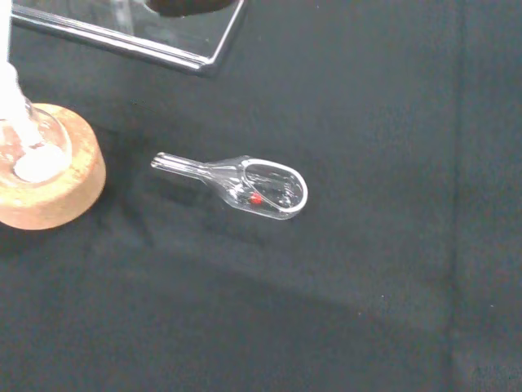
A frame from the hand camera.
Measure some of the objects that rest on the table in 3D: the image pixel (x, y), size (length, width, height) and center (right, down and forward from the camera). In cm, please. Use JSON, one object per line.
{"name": "clear glass scoop", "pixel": [271, 189], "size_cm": [10.6, 3.1, 2.9], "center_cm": [-2.2, -1.2, 33.3]}

